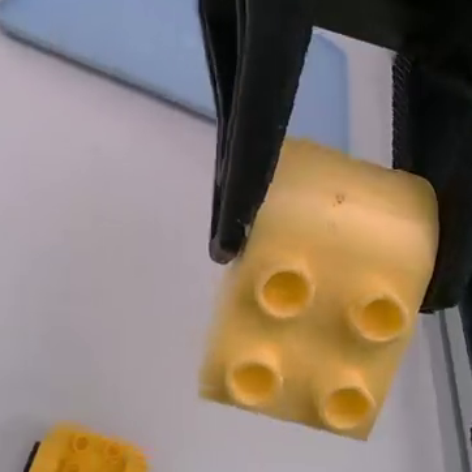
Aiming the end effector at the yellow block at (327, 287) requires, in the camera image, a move up.
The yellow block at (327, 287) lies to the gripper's right.
